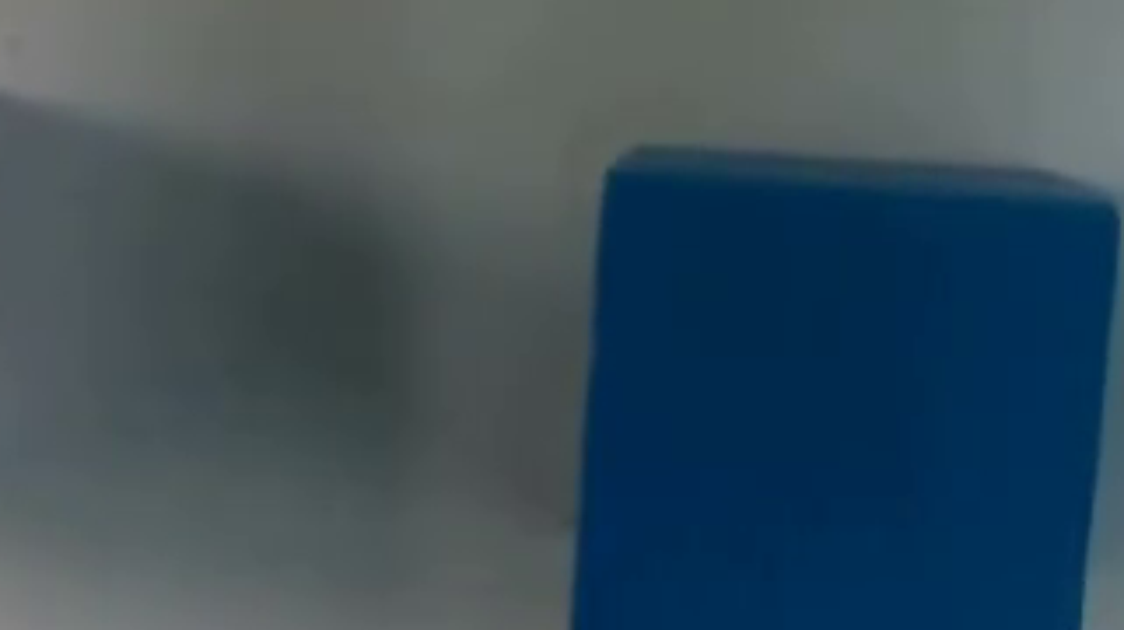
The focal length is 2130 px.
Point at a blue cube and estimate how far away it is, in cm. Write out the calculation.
Pixel: (845, 355)
Opposite edges: (591, 399), (1097, 438)
Apparent span = √((1097 − 591)² + (438 − 399)²) = 508 px
Actual span ≈ 4.9 cm
Distance = focal length × actual span ÷ apparent span = 2130 × 4.9 ÷ 508 = 20.5 cm
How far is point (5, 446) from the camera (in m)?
0.27
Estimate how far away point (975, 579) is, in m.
0.21
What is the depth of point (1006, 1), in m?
0.26
